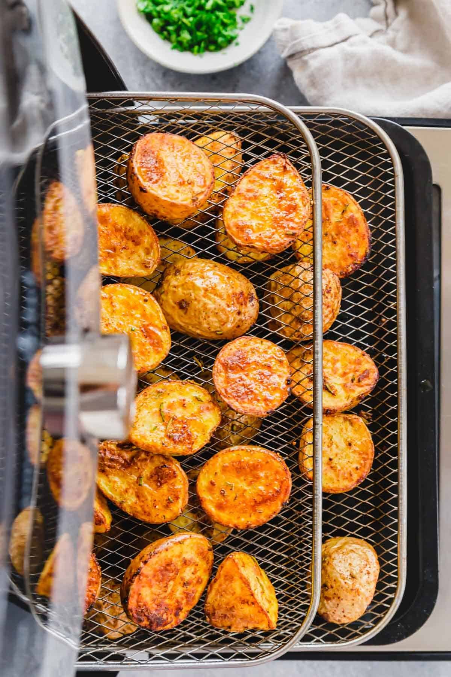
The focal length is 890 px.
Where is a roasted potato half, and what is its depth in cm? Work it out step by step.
Location: (208, 299)
Endpoints: (159, 286), (258, 314)
Size in the image = sqrt((258 - 159)**2 + (314 - 286)**2) = 103 px
Physical size ~ 5.1 cm
Depth = focal length * physical size / size in the image = 890 * 5.1 / 103 = 44.1 cm
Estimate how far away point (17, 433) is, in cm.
32.6
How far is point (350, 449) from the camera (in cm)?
47.5
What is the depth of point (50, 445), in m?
0.325
